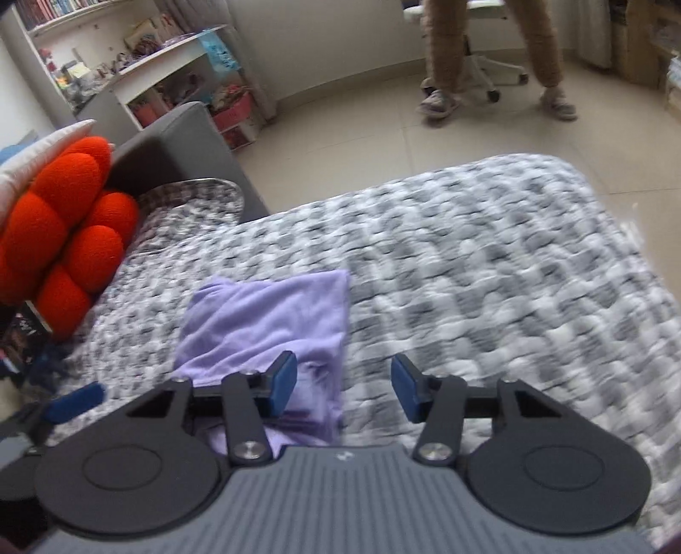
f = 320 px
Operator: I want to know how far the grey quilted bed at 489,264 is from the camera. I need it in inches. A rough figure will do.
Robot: 8
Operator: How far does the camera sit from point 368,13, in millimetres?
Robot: 1308
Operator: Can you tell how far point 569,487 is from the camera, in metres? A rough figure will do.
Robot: 0.04
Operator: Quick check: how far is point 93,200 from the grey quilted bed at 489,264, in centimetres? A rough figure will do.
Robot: 61
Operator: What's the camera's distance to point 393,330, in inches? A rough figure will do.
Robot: 8
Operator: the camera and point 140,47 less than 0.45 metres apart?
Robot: No
